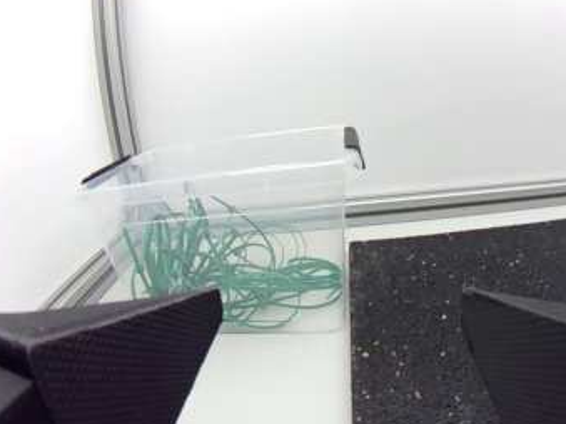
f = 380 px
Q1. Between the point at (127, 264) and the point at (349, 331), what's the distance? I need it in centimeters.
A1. The distance is about 23 centimeters.

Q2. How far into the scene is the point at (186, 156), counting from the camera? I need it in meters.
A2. The point at (186, 156) sits about 0.48 meters away.

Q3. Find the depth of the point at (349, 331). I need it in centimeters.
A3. Maybe 35 centimeters.

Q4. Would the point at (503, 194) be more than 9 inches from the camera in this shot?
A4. yes

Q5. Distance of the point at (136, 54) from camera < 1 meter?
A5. yes

